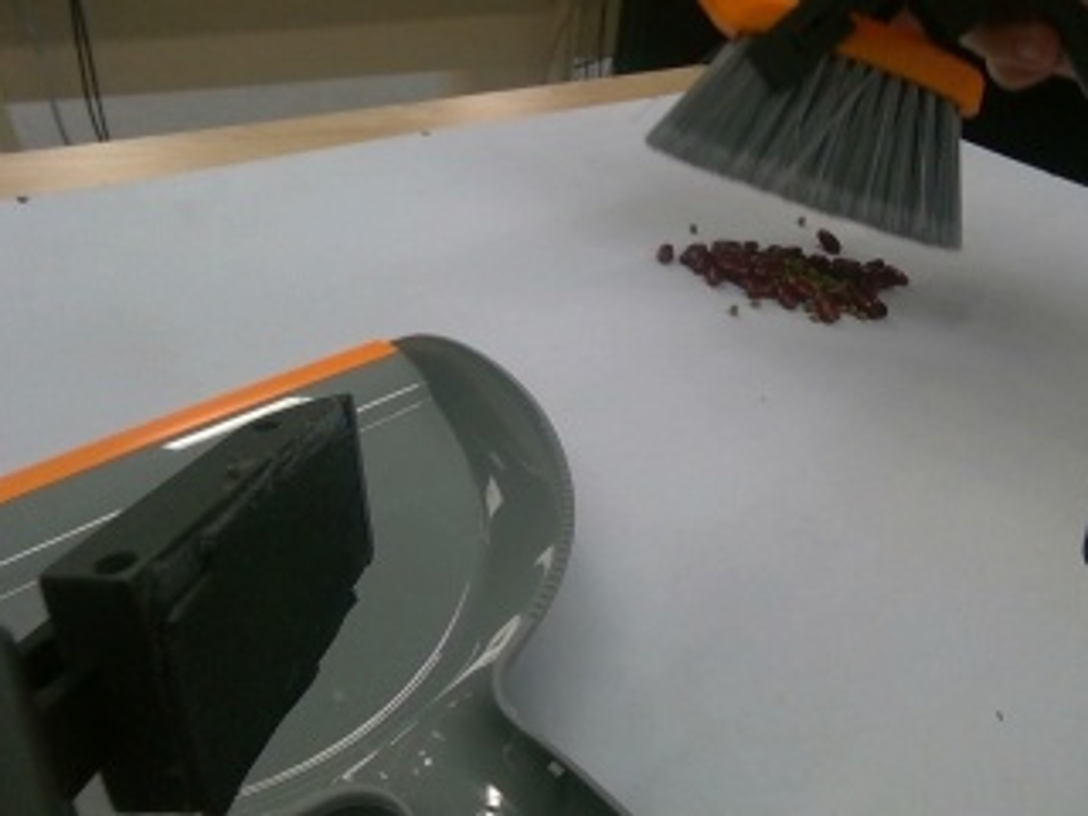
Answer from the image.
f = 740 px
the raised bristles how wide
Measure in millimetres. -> 62 millimetres wide.
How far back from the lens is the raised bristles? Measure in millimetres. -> 308 millimetres or so.
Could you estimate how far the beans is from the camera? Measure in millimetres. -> Around 366 millimetres.
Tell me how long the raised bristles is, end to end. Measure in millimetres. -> Maybe 118 millimetres.
